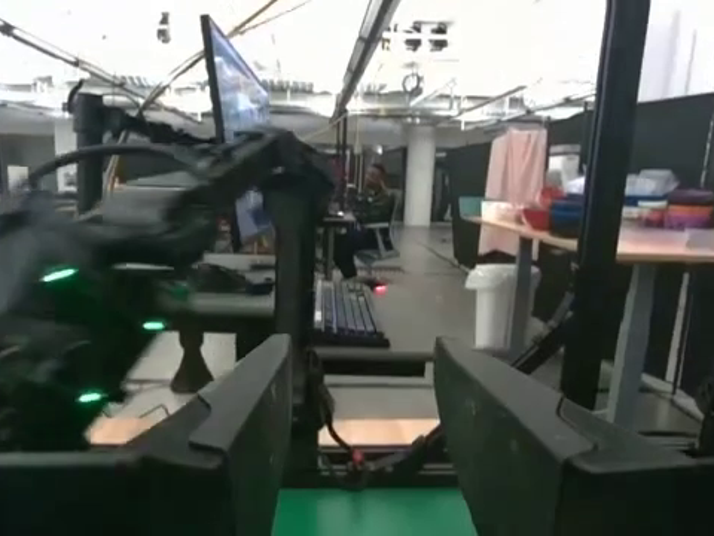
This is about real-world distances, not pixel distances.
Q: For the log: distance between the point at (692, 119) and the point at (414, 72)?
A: 2.81 m
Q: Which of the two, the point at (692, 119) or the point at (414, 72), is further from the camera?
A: the point at (414, 72)
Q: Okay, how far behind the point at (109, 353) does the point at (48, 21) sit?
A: 3.68 m
